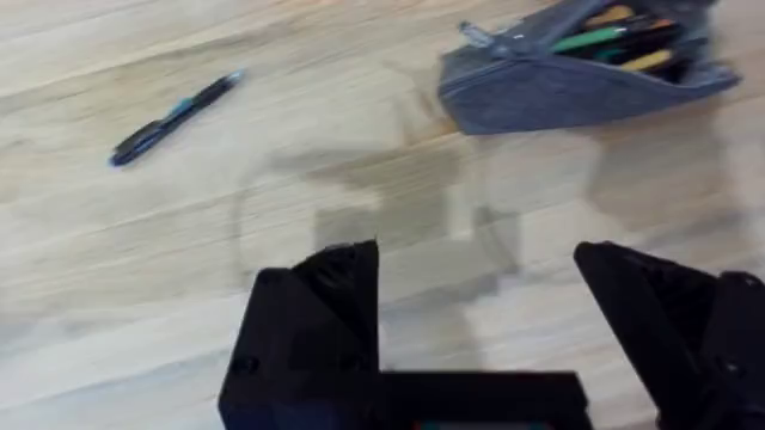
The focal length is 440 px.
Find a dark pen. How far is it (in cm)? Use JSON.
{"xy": [177, 116], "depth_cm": 38.9}
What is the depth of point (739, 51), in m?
0.413
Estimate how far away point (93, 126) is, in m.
0.392
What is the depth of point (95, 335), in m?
0.404
